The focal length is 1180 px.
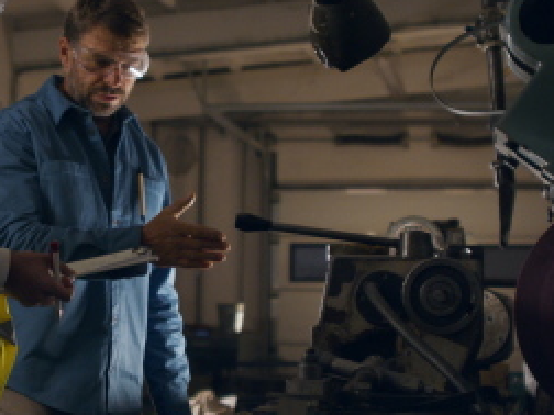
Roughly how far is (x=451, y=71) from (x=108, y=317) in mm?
7294

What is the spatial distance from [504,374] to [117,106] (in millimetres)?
1253

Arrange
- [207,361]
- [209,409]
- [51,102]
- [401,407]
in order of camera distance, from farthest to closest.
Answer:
[207,361] → [209,409] → [51,102] → [401,407]

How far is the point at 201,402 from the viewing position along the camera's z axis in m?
6.03

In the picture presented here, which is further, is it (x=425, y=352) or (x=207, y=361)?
(x=207, y=361)

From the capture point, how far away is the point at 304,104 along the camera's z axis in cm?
886

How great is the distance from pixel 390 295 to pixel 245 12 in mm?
6136

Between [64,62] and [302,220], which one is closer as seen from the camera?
[64,62]

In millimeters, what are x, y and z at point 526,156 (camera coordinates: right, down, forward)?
(389, -80, 1899)

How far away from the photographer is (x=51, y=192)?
1.99 m

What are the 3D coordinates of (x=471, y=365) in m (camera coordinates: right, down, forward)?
(0.30, 0.25, 1.89)

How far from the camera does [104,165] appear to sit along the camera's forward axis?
212 centimetres

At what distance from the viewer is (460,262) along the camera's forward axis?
6.13 ft

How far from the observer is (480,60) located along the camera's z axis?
29.1 feet

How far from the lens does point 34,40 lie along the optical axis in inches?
314

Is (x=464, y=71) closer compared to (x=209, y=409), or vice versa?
(x=209, y=409)

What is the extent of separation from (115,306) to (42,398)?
0.20m

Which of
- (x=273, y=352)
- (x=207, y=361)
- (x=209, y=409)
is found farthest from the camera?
(x=273, y=352)

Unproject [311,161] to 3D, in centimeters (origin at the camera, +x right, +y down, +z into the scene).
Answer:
(30, -41, 1059)

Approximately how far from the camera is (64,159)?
2.03 meters

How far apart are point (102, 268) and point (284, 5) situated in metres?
6.36

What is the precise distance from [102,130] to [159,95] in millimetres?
7416

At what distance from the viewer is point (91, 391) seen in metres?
1.93
